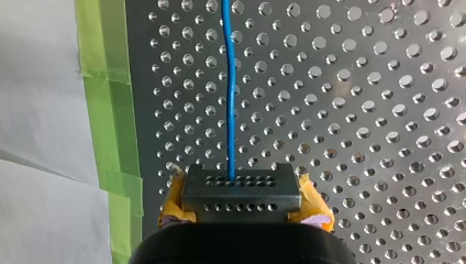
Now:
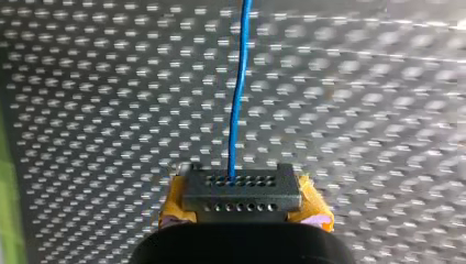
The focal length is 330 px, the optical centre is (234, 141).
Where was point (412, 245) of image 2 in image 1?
out of view
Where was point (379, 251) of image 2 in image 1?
out of view
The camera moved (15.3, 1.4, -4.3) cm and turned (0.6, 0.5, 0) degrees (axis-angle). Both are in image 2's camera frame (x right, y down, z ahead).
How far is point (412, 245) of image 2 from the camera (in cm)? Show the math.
In image 1: out of view, so can't triangulate
Estimated depth ≈ 25.8 cm
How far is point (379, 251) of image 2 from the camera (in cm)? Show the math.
In image 1: out of view, so can't triangulate
Estimated depth ≈ 26.8 cm
